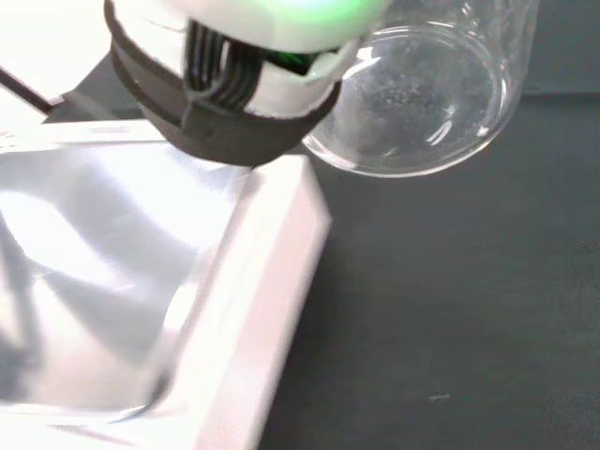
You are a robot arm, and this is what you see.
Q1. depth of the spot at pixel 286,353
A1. about 263 millimetres

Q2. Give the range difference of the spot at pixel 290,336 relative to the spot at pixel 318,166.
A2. about -83 millimetres

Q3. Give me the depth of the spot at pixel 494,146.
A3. about 332 millimetres

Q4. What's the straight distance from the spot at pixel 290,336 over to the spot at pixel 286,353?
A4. about 9 millimetres

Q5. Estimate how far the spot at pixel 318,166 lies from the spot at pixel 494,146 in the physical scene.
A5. about 103 millimetres

